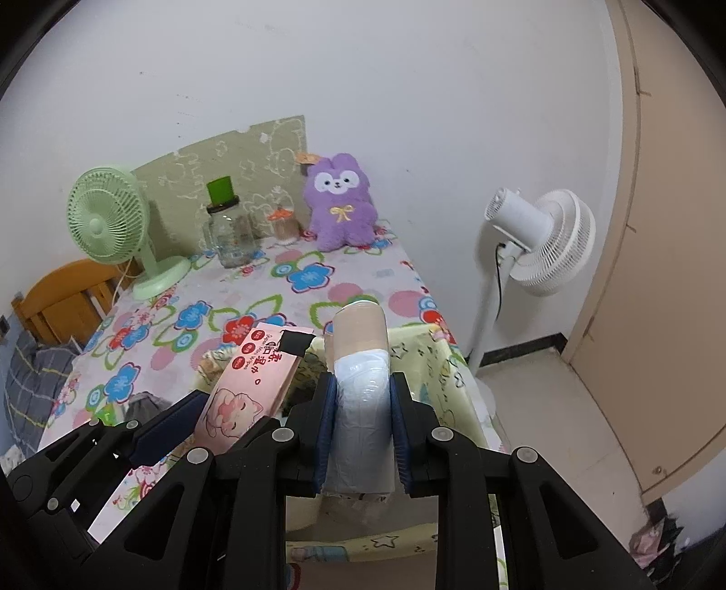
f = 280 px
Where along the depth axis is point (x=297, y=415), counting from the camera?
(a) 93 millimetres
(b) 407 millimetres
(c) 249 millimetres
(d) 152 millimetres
a

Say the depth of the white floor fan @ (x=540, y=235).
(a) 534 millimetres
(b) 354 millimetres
a

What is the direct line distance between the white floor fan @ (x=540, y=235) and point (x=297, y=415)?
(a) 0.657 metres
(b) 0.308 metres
a

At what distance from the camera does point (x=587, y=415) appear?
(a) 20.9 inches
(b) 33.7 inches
b

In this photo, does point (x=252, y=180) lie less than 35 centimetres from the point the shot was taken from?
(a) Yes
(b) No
b

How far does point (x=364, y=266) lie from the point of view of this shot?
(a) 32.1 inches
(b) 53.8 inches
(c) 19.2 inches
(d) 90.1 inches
c

